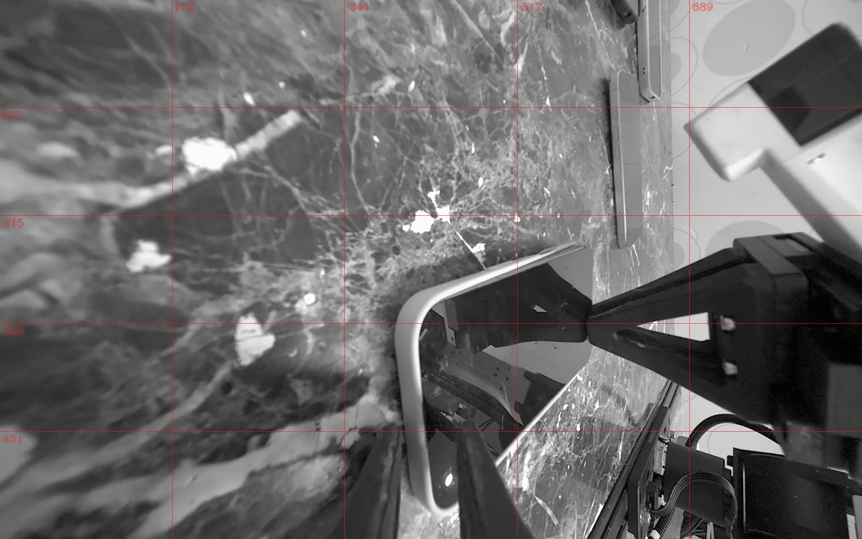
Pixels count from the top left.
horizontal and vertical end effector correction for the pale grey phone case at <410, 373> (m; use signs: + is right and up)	(-0.004, 0.020)
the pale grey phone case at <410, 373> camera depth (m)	0.092
